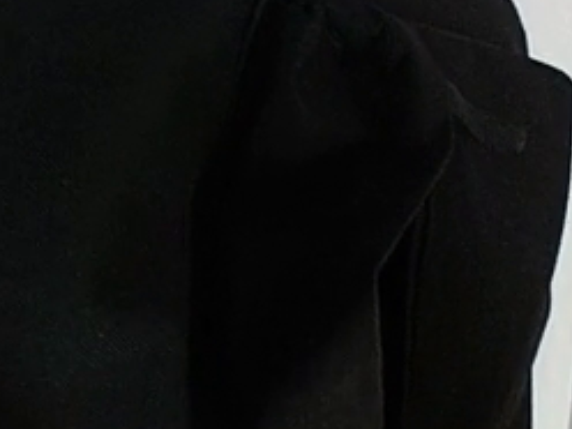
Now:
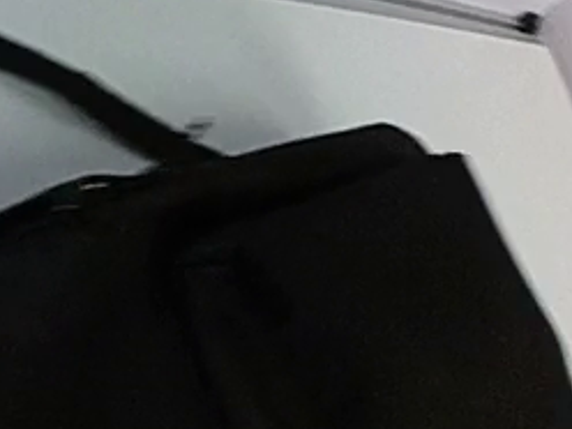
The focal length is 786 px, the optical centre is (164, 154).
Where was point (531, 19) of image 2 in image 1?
out of view
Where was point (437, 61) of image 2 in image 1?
out of view
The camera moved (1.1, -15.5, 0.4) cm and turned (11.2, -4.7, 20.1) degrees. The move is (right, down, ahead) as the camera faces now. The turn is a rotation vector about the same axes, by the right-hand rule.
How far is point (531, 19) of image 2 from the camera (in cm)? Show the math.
Same point in image 1: out of view, so can't triangulate
Depth by eye ≈ 82.9 cm
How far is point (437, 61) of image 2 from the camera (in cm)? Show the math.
Same point in image 1: out of view, so can't triangulate
Depth by eye ≈ 64.8 cm
